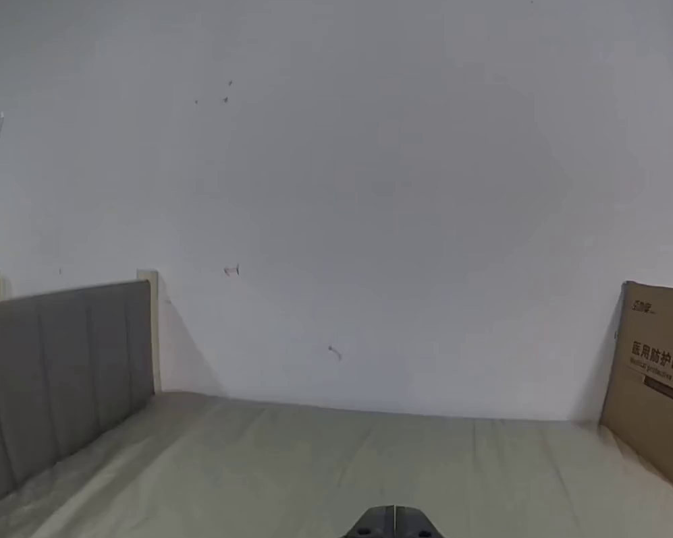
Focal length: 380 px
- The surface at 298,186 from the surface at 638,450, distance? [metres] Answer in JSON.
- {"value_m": 1.279}
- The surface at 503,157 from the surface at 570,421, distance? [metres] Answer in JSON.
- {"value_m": 0.881}
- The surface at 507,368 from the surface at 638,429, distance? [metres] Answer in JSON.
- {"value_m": 0.462}
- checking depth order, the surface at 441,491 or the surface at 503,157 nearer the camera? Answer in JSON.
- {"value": "surface at 441,491"}
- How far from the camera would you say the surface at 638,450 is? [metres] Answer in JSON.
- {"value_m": 0.777}
